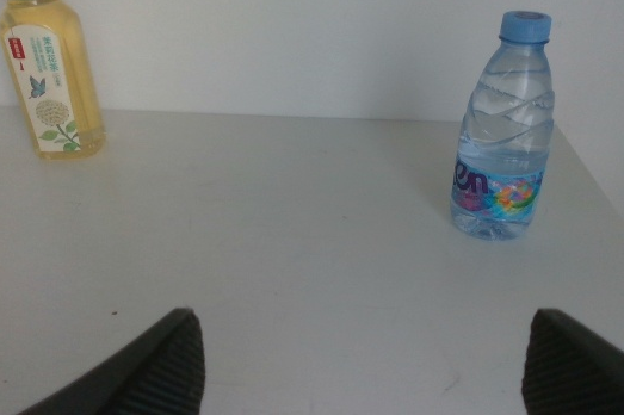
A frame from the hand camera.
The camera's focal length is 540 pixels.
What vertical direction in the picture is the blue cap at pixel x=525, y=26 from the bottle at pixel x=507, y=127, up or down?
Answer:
Up.
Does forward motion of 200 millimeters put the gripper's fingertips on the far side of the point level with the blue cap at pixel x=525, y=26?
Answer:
No.
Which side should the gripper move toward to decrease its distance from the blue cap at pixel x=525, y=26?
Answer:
Right.
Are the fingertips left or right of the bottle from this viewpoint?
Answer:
Left.
